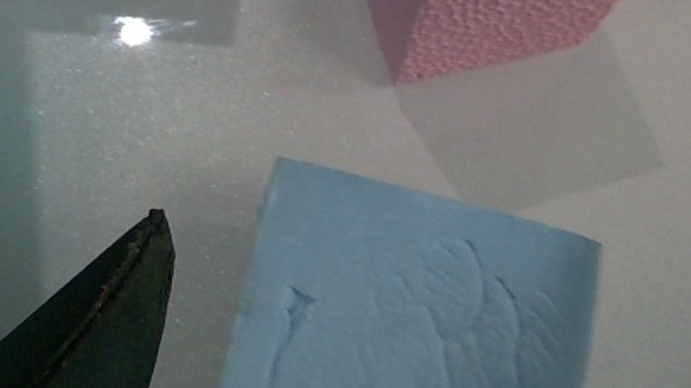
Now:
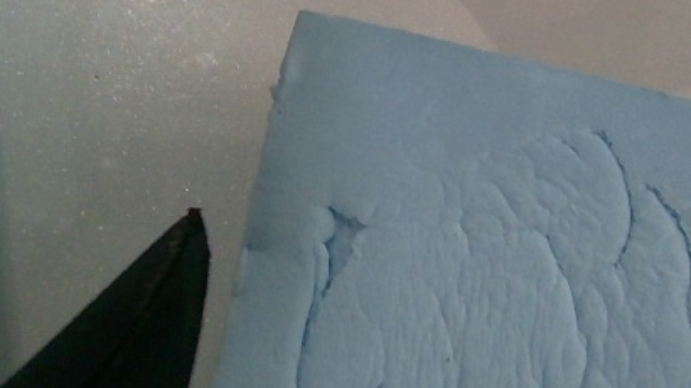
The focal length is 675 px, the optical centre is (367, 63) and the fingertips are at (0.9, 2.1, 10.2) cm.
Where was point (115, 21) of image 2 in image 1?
[136, 128]
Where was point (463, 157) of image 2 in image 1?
[379, 256]
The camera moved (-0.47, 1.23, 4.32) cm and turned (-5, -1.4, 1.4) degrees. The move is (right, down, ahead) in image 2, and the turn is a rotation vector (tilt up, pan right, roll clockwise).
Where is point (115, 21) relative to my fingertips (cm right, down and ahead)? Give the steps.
In image 1: (136, 128)
Lens distortion: small
Corrected for the turn = (136, 128) rotated by (5, 1.4, -1.4) degrees = (156, 74)
Shift in y = 74 − 21 = 53 px
Pixels from centre = 74 − 63 = 11 px
Depth = (focal length × move down − pixels from centre × move ahead) / shift = (675 × 1.23 − 11 × 4.32) / 53 = (830.25 − 47.52) / 53 = 782.73 / 53 = 14.8 cm
Right of the camera = (x − centre x) × depth / focal length = (115 − 367) × 14.8 / 675 = -5.5 cm
Down from the camera = (y − centre y) × depth / focal length = (21 − 63) × 14.8 / 675 = -0.9 cm
From the fingertips = (right, down, depth) − fingertips = (-5.5, -0.9, 14.8) − (0.9, 2.1, 10.2) = (-6.4, -3.0, 4.6) cm
Between the fingers? no
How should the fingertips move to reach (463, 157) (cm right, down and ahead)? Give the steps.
In image 1: (379, 256)
Lens distortion: small
Corrected for the turn = (379, 256) rotated by (5, 1.4, -1.4) degrees = (399, 193)
Shift in x = 399 − 463 = -64 px
Pixels from centre = 399 − 367 = 32 px
Depth = (focal length × move right − pixels from centre × move ahead) / shift = (675 × (-0.47) − 32 × 4.32) / (-64) = (-317.25 − 138.24) / (-64) = -455.49 / (-64) = 7.1 cm
Right of the camera = (x − centre x) × depth / focal length = (463 − 367) × 7.1 / 675 = 1.0 cm
Down from the camera = (y − centre y) × depth / focal length = (157 − 63) × 7.1 / 675 = 1.0 cm
From the fingertips = (right, down, depth) − fingertips = (1.0, 1.0, 7.1) − (0.9, 2.1, 10.2) = (0.1, -1.1, -3.1) cm
Between the fingers? no
